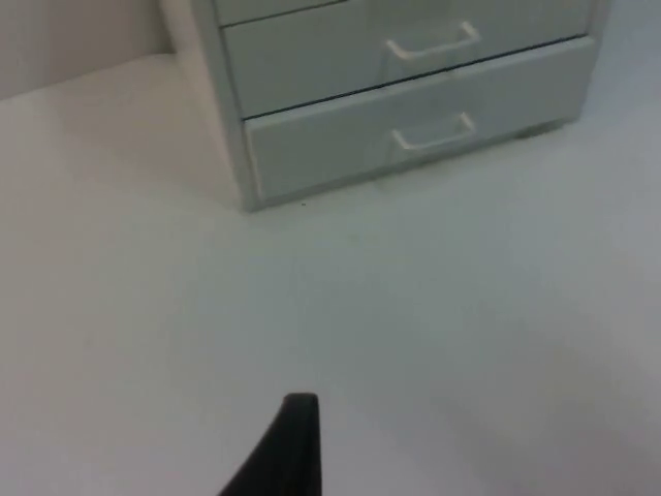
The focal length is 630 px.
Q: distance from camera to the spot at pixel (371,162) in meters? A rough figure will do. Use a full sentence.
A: The distance between the lens and the spot at pixel (371,162) is 0.56 metres.
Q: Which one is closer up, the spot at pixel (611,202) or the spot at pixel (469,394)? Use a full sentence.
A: In this photo, of the spot at pixel (611,202) and the spot at pixel (469,394), the one closer to the camera is the spot at pixel (469,394).
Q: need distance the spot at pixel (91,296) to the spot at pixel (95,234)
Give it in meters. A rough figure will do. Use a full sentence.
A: Measured in 3D, the distance from the spot at pixel (91,296) to the spot at pixel (95,234) is 0.07 metres.
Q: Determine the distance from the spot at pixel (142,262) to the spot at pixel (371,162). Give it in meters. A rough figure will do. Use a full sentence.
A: The straight-line distance between the spot at pixel (142,262) and the spot at pixel (371,162) is 0.21 metres.
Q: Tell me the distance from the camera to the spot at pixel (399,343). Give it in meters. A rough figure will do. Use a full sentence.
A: The range from the camera to the spot at pixel (399,343) is 0.47 metres.
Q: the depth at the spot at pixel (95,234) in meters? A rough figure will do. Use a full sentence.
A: In camera coordinates, the spot at pixel (95,234) has a depth of 0.55 metres.
